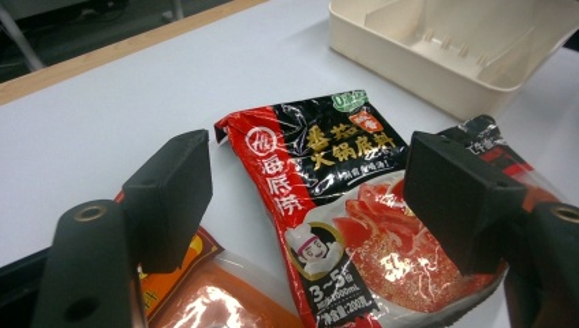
Prompt: Say whether point (348,198) is located less than 100 mm from the camera that shot this.
A: Yes
B: No
Response: B

Prompt: what is distance of the cream tray at (447,52) to the camera
A: 837 mm
B: 385 mm
Response: B

Prompt: How far off is point (460,67) from whoever took this picture?
A: 179 mm
B: 87 mm
C: 366 mm
D: 43 mm
Response: C

Prompt: What is the depth value of point (89,159)?
A: 54 mm
B: 117 mm
C: 253 mm
D: 25 mm
Response: C

Prompt: Taking point (176,279) as the closer one, how much farther is point (101,34)?
A: 1479 mm
B: 676 mm
Response: A

Prompt: Quick check: how far is point (89,159) from point (460,67)?
A: 222 mm
B: 63 mm
C: 118 mm
D: 417 mm
Response: D

Prompt: What's the camera's distance to point (174,67)?
A: 180 mm
B: 346 mm
Response: B

Prompt: How far is the cream tray at (447,52) to point (3,159)?
A: 489 mm
B: 235 mm
Response: A

